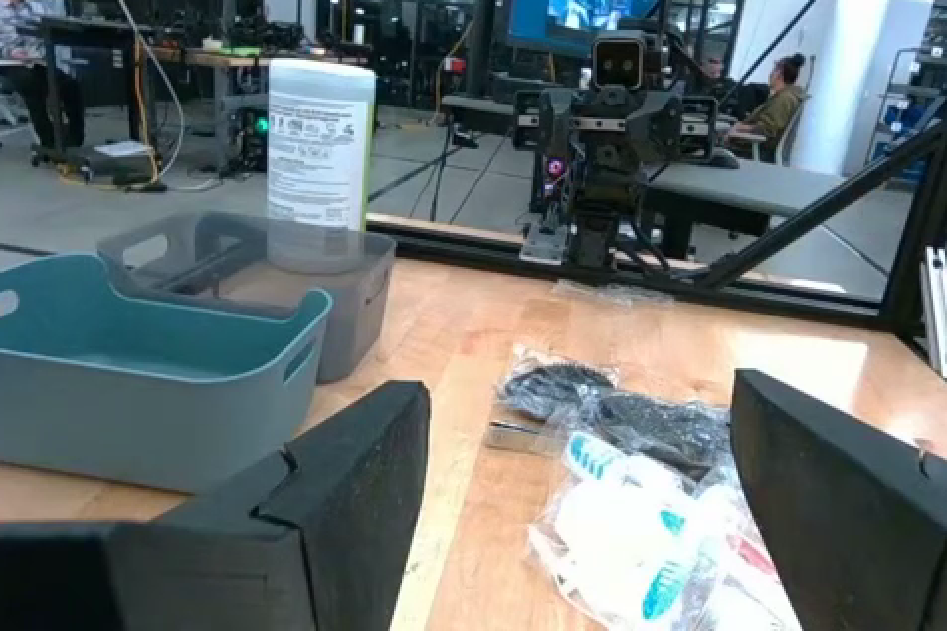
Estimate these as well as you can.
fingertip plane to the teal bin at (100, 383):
17 cm
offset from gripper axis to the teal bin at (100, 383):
left 21 cm and down 10 cm
